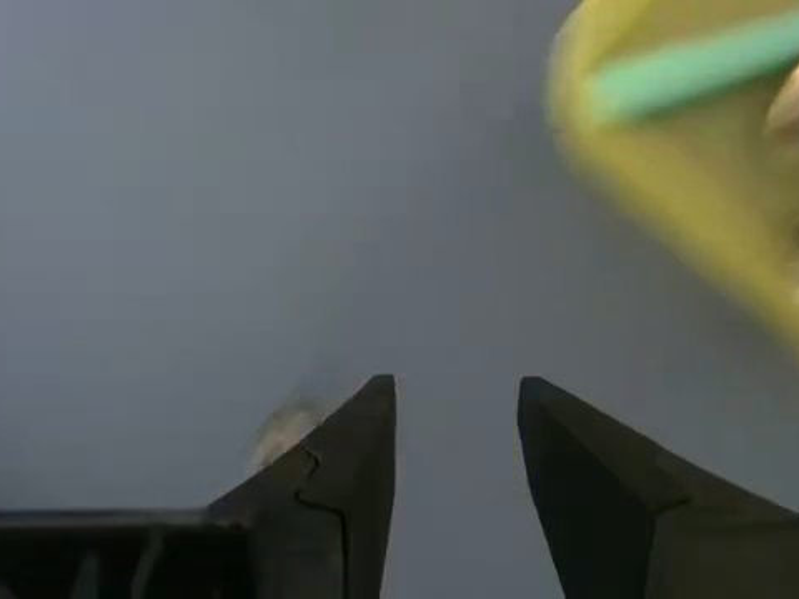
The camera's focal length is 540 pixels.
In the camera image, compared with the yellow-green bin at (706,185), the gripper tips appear lower.
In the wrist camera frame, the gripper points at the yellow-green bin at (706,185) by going up.
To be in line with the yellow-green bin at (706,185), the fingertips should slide 10.0 centimeters right.
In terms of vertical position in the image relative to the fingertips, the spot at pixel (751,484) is further down.
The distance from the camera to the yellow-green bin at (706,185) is 19.9 centimeters.
